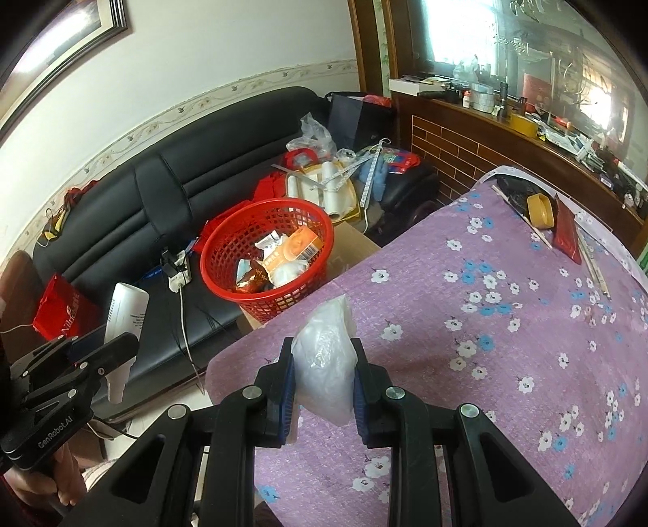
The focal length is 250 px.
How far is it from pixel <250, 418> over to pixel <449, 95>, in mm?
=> ~1146 millimeters
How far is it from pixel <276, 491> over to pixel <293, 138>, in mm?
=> ~1255 millimeters
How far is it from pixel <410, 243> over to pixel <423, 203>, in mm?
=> ~783 millimeters
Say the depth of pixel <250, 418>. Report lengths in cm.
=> It's about 6.9 centimeters away.
